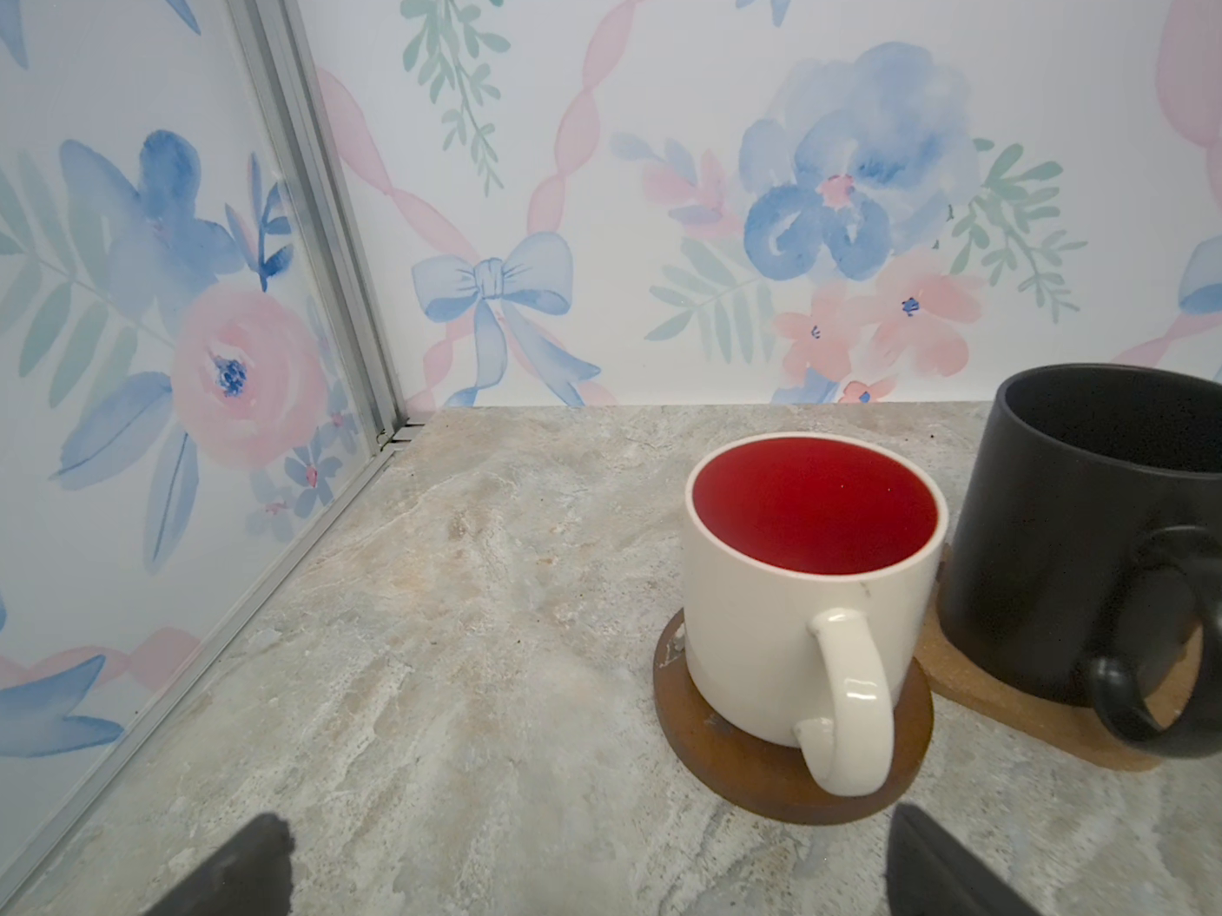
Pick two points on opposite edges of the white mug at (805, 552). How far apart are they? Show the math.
Physical size: about 11.0 cm
Endpoints: (761, 738), (833, 436)
Size in the image = sqrt((833 - 761)^2 + (738 - 436)^2) = 310 px
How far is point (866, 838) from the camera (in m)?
0.20
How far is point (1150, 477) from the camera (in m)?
0.17
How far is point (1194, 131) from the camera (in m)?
0.36
